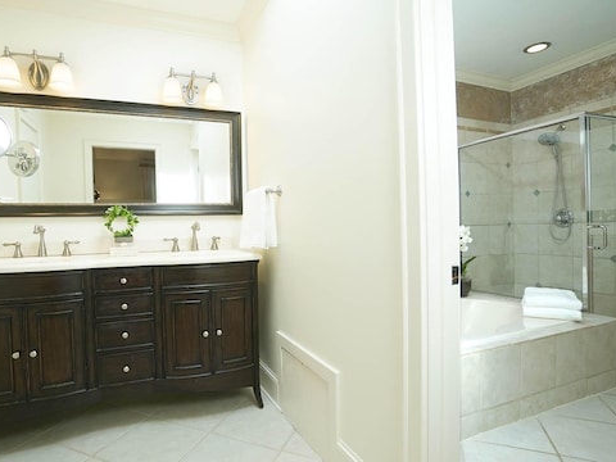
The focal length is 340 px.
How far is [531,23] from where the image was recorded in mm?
2443

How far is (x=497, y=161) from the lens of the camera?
3153mm

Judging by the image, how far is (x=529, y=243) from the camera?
10.2 ft

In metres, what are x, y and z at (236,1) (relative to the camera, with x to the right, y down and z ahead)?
(-0.46, -1.45, 2.09)

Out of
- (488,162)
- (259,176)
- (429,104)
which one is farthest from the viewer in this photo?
(488,162)

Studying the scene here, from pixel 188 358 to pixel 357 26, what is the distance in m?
1.74

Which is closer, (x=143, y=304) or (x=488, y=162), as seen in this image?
(x=143, y=304)

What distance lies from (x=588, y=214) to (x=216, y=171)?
2649 mm

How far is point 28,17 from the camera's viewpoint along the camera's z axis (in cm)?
185

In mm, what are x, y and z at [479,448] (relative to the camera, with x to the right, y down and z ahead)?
(764, 990, 1636)

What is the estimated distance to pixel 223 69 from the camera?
2.35 m

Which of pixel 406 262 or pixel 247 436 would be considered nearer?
pixel 406 262

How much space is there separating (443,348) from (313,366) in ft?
2.31

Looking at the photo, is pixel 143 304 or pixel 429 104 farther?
pixel 143 304

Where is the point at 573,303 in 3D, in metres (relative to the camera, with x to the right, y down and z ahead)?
(1.54, 0.43, 2.18)

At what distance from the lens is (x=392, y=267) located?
110cm

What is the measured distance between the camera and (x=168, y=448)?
1539 mm

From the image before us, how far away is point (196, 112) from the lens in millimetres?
2250

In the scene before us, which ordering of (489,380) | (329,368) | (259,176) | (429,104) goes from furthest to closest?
(259,176) → (489,380) → (329,368) → (429,104)

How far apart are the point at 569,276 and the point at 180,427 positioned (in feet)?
9.44

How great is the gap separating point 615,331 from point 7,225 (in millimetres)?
3635

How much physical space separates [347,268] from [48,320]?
143 centimetres

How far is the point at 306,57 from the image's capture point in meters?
1.59
